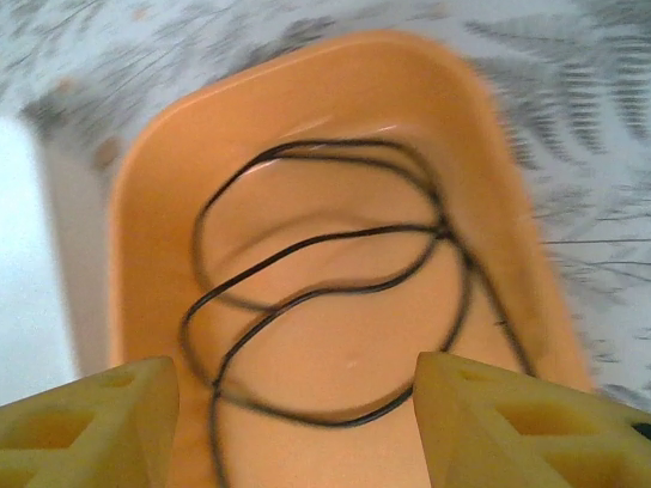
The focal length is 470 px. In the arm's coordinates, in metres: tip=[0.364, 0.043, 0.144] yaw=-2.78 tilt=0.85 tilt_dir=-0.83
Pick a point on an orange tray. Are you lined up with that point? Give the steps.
Orange tray: pixel (515, 225)
Where the gripper would land if it went straight down: (406, 368)
Gap right in the image ≈ 0.048 m
Gap up in the image ≈ 0.043 m
Image right, in the arm's axes = (cos(yaw), sin(yaw)) = (cos(-2.78), sin(-2.78)) = (-0.935, -0.354)
Image up, in the arm's axes = (-sin(yaw), cos(yaw)) = (0.354, -0.935)
Move = gap right * image right + gap up * image up = 0.048 * (-0.935, -0.354) + 0.043 * (0.354, -0.935) = (-0.030, -0.057) m
New position = tip + move = (0.364, 0.043) + (-0.030, -0.057) = (0.334, -0.014) m
Length of the move = sqrt((-0.030)^2 + (-0.057)^2) = 0.064 m
Lined up (within 0.02 m)? 0.064 >= 0.02, so no
